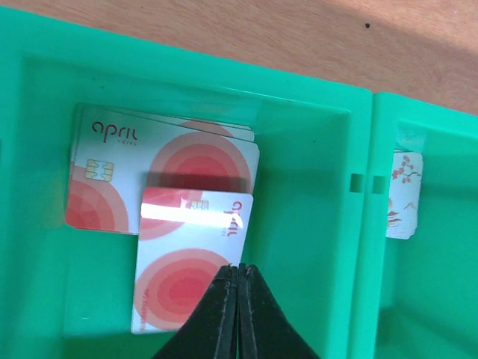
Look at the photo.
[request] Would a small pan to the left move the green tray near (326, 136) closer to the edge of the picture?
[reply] yes
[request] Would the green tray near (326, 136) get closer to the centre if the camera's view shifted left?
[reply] no
